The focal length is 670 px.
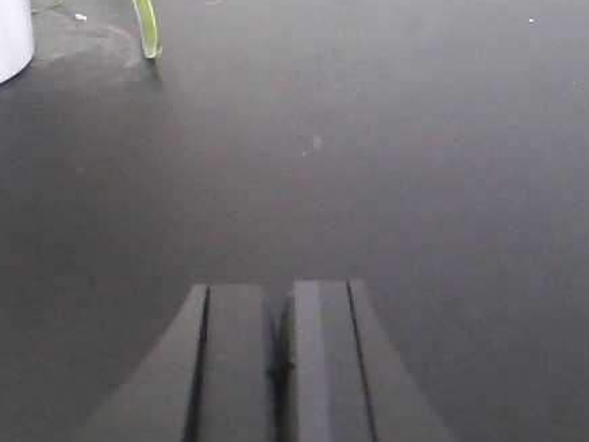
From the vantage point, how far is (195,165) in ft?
1.298

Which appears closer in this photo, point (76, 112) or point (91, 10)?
point (76, 112)

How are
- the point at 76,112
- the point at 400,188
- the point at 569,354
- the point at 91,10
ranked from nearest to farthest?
the point at 569,354
the point at 400,188
the point at 76,112
the point at 91,10

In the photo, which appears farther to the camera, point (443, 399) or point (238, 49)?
point (238, 49)

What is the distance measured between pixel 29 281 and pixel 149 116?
6.20 inches

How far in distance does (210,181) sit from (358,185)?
0.281ft

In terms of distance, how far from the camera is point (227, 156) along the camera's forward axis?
40.4 centimetres

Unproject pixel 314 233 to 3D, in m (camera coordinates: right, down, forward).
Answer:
(0.010, 0.006, 0.349)

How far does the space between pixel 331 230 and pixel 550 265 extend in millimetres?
107

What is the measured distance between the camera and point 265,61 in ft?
1.653

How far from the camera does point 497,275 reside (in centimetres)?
32.5

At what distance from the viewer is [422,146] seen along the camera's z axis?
1.348ft

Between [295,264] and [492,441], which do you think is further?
[295,264]

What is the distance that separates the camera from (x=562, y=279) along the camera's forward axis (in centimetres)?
32.3

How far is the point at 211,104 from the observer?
1.487ft

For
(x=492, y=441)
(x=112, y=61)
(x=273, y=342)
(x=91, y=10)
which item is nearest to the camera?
(x=273, y=342)

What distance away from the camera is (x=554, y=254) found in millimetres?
336

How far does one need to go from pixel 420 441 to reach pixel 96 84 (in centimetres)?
44.3

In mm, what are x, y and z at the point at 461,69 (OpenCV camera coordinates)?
(124, -113, 491)

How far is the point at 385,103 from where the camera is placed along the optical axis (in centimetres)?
45.4

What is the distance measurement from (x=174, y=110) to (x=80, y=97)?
0.071m

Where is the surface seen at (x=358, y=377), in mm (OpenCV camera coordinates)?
(9, 22, 96)

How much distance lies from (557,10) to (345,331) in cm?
56.1
